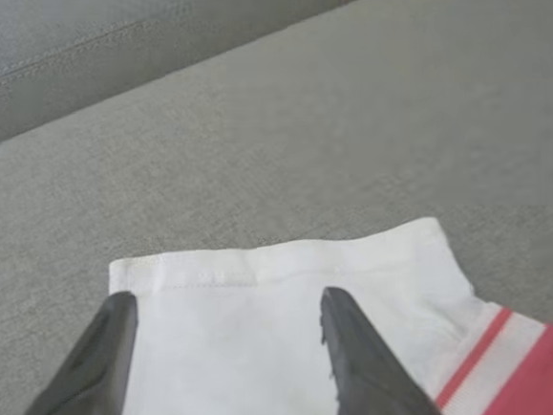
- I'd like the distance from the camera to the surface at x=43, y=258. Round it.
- 20 centimeters
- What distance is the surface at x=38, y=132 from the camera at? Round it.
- 27 centimeters
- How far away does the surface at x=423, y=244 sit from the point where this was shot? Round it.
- 18 centimeters
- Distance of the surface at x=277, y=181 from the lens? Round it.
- 22 centimeters
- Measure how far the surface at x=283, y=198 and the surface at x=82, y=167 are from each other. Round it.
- 11 centimeters
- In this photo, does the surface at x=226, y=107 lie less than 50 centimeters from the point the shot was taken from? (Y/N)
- Y
